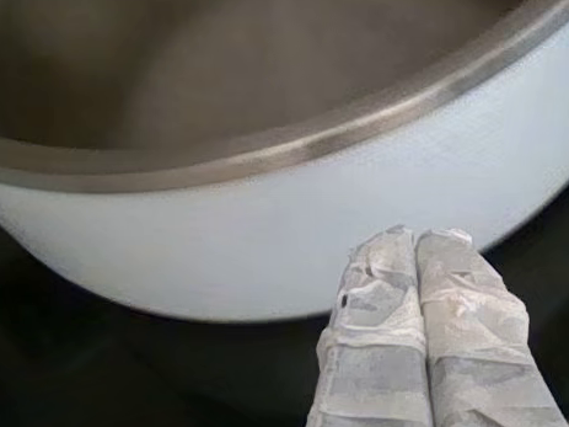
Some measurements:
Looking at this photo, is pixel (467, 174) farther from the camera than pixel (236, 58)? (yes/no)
No
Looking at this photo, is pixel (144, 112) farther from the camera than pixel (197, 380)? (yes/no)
Yes
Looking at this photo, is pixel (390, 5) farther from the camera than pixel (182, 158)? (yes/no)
Yes
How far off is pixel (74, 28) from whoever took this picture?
Roughly 40.3 centimeters.
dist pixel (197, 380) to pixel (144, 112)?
Roughly 13.4 centimeters in a straight line.
